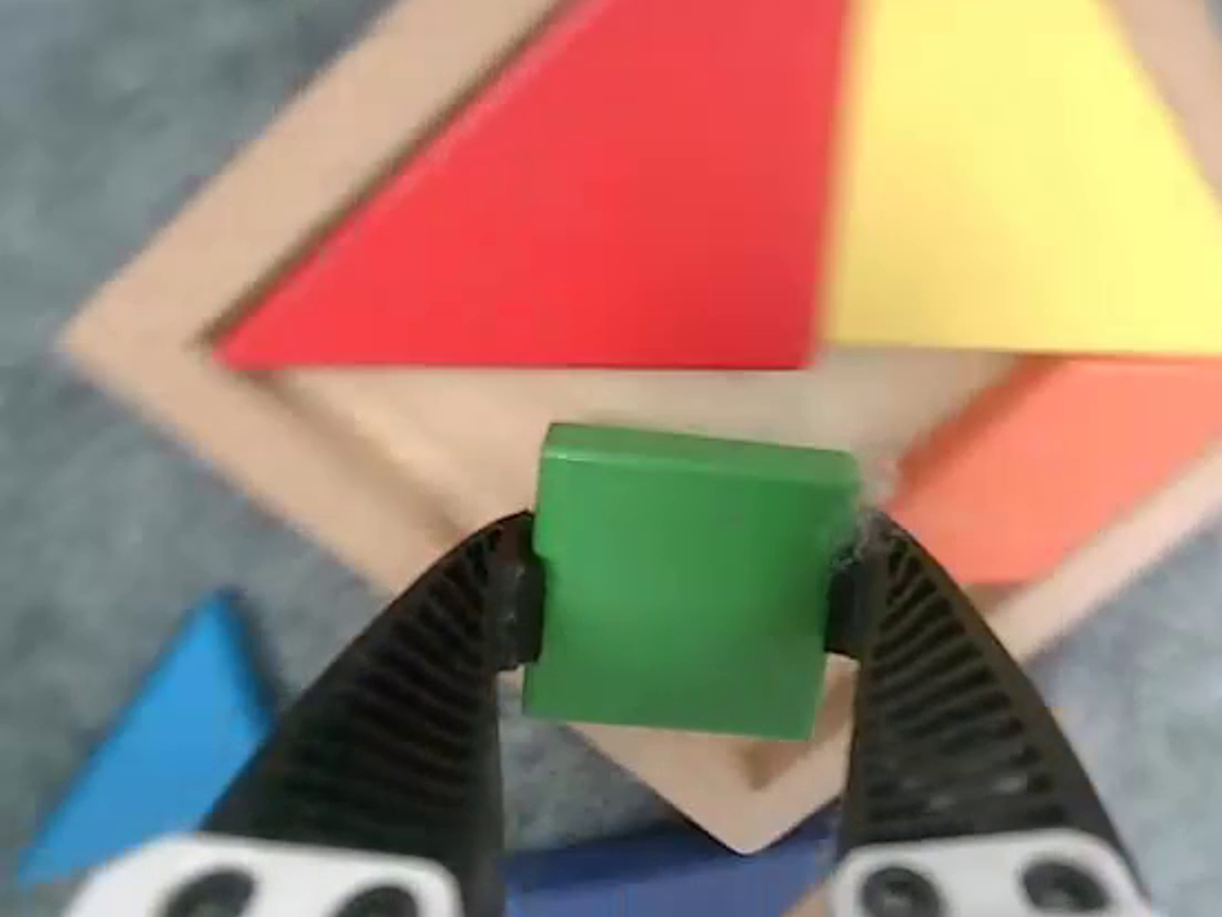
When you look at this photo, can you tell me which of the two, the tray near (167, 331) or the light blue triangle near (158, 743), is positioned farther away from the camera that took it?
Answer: the light blue triangle
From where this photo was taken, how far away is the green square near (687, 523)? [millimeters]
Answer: 118 millimeters
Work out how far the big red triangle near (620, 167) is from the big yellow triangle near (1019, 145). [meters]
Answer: 0.051 meters
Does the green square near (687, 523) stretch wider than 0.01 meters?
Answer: yes
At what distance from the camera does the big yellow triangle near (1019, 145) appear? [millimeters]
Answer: 128 millimeters
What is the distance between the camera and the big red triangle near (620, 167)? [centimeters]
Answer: 11.5 centimeters
